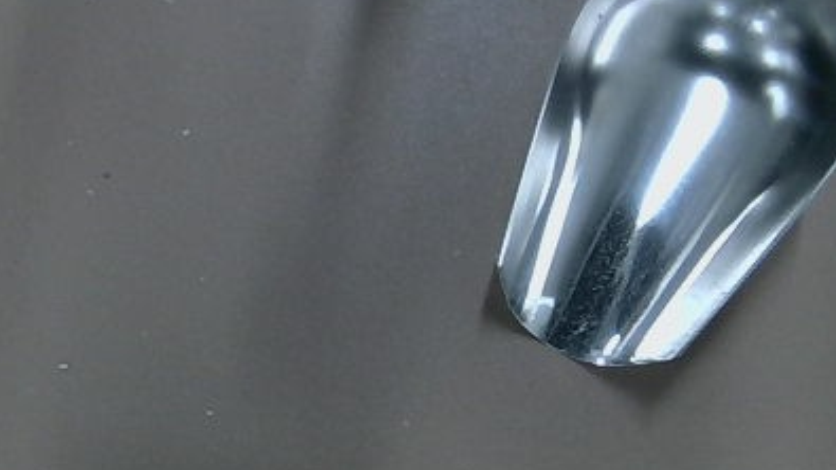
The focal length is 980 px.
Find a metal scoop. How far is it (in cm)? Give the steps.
Pixel: (710, 83)
Edge pixels: (591, 0), (833, 166)
Span in the image = sqrt((833 - 591)^2 + (166 - 0)^2) = 293 px
Physical span: about 9.5 cm
Distance = focal length * physical span / span in the image = 980 * 9.5 / 293 = 31.8 cm
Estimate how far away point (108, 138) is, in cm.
36.2
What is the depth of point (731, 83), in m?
0.320
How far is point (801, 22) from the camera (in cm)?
31.4
